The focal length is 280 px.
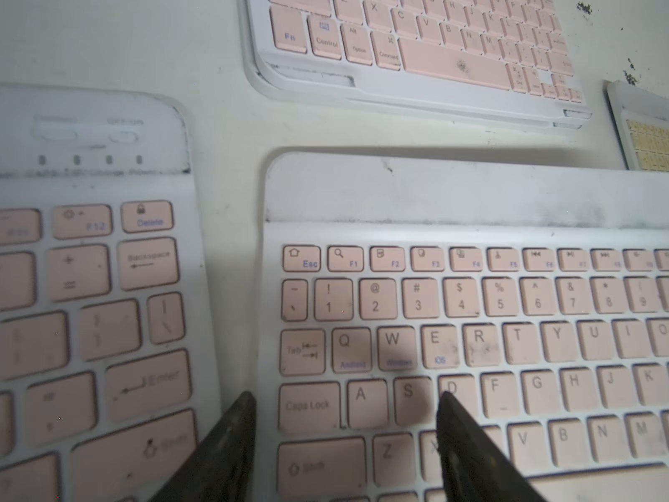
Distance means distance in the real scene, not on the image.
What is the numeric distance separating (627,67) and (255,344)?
0.405 meters

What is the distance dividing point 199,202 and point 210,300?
32 millimetres

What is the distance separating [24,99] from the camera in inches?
3.40

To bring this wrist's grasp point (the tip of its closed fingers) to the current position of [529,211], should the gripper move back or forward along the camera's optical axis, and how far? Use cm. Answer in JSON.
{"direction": "forward", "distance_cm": 2.4}

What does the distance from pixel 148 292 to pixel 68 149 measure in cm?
4.6

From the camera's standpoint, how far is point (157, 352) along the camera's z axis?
0.287ft

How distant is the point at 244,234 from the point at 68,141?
56mm

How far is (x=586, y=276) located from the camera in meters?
0.117

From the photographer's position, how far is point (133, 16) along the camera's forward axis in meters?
0.103

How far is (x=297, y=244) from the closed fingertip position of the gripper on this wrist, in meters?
0.055

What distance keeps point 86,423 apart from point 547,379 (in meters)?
0.148

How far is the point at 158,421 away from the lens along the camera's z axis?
0.084 m

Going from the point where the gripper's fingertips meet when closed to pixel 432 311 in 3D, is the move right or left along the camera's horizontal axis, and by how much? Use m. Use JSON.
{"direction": "right", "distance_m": 0.032}

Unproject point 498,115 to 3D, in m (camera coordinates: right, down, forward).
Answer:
(0.094, -0.072, 0.156)

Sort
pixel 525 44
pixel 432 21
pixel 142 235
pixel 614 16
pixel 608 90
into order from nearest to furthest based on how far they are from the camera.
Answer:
pixel 142 235
pixel 432 21
pixel 525 44
pixel 608 90
pixel 614 16

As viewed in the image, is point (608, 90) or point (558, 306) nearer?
point (558, 306)

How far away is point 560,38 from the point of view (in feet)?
0.636

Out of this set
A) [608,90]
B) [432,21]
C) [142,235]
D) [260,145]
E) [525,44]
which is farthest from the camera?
[608,90]

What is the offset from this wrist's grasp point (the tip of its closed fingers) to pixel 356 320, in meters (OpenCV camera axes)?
(0.004, -0.026, 0.003)

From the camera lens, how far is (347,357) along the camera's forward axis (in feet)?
0.314

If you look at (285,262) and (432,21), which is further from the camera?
(432,21)

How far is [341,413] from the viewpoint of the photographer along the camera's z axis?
92mm

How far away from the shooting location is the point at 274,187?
10.8 cm

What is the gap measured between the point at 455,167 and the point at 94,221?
0.130m

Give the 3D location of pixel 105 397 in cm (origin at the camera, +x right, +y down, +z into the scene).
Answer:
(-6.3, 3.7, 8.0)

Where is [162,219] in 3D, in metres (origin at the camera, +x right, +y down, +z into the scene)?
(-0.056, -0.010, 0.094)

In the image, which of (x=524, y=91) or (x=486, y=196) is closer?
(x=486, y=196)
